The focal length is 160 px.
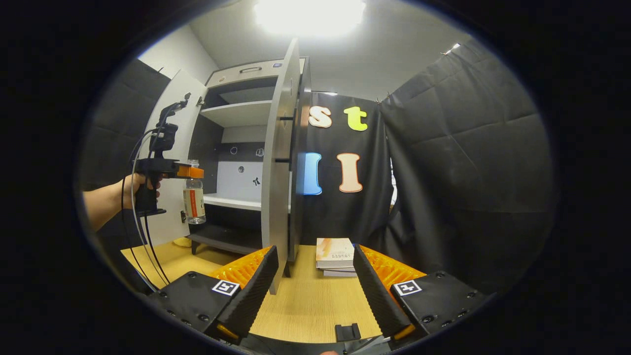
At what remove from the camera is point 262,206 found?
10.41 inches

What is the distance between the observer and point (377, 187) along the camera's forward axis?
102.9 cm

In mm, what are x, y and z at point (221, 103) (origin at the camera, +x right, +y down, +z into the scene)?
(-507, -476, 640)

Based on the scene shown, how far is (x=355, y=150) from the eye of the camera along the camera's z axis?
105.5 cm

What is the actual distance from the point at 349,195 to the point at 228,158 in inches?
30.48

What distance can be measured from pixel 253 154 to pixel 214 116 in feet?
1.023

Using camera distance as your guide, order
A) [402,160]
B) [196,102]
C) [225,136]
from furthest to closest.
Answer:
[402,160] → [225,136] → [196,102]

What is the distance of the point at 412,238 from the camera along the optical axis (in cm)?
72.9

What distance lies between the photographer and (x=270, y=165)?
262 millimetres

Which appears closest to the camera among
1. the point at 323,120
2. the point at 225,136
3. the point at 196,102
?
the point at 196,102

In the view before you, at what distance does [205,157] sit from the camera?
25.00 inches

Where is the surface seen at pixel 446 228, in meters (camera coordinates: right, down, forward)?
(0.626, 0.253, 0.528)

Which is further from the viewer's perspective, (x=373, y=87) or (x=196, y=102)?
(x=373, y=87)

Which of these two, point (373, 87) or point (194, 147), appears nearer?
point (194, 147)

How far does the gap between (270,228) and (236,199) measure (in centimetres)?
43.3

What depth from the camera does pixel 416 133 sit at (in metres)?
0.749

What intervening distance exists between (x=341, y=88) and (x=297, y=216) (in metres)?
1.292

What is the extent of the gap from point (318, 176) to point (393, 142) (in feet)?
2.009

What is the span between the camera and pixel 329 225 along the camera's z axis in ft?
3.167

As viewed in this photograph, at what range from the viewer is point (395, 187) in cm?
103.0

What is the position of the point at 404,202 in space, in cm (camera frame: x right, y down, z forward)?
(56.2, 15.4, 87.3)

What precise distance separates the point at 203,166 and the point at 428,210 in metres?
1.178

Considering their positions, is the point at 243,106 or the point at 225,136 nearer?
the point at 243,106
